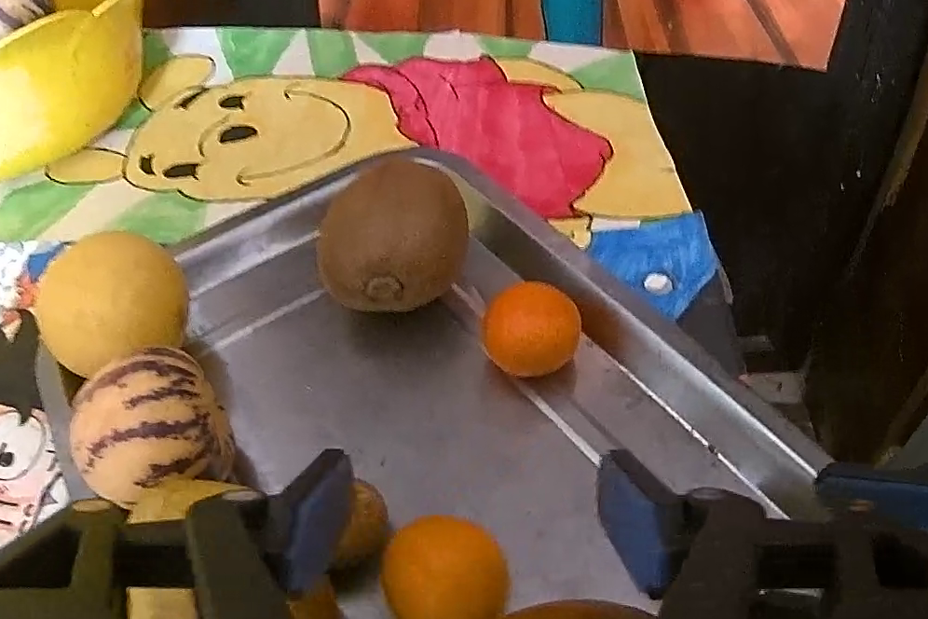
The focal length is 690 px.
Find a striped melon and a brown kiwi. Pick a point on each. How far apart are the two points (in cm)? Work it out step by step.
Striped melon: pixel (150, 421), depth ≈ 17.2 cm
Brown kiwi: pixel (393, 236), depth ≈ 23.6 cm
Offset in the image plane ≈ 8.2 cm
Depth offset = 23.6 - 17.2 = 6.4 cm
Distance = √(offset in the image plane² + depth offset²) = √(8.2² + 6.4²) = 10.4 cm
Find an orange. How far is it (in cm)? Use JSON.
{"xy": [445, 577], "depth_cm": 15.9}
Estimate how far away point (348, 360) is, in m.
0.250
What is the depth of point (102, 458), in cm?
17.2
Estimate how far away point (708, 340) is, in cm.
24.6
